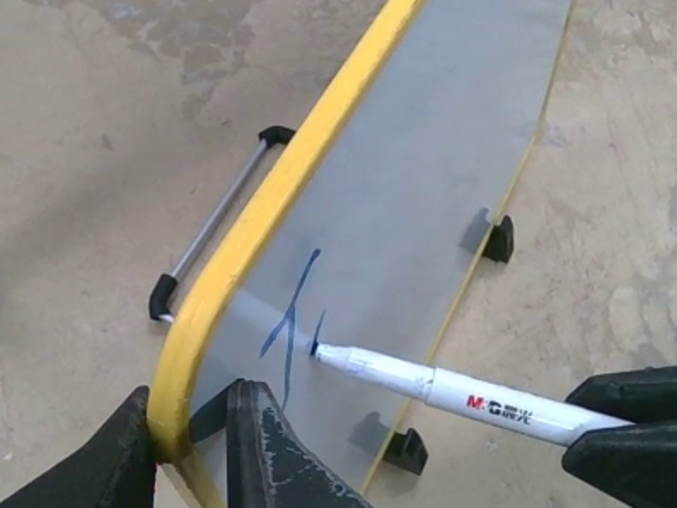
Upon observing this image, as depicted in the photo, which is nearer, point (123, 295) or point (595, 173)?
point (123, 295)

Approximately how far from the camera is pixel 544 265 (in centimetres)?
48.7

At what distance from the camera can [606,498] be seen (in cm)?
42.8

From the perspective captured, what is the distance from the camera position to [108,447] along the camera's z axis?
10.3cm

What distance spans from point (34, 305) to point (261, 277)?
0.973 feet

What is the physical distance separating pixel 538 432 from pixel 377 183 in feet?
0.23

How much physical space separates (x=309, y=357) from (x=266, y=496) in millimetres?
93

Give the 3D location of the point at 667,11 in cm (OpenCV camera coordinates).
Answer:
(25.9, -19.4, 62.6)

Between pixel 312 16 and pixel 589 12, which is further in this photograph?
pixel 589 12

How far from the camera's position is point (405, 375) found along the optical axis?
0.18 meters

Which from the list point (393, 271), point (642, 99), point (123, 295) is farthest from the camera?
point (642, 99)

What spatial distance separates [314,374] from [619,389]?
0.07 metres

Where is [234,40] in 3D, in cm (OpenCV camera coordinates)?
(-7.3, -14.7, 50.4)

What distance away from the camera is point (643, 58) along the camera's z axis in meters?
0.59

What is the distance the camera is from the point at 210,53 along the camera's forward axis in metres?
0.49

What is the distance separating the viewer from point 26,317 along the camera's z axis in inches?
15.08

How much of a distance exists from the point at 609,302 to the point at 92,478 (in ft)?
1.45

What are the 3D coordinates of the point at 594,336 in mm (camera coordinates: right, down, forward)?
(155, 51, 473)

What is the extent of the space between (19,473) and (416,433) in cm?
20.8

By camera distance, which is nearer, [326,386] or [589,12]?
[326,386]

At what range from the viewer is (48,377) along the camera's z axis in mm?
373

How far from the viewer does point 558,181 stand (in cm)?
52.0

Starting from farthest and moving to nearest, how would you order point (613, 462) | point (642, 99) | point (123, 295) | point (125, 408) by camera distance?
point (642, 99), point (123, 295), point (613, 462), point (125, 408)
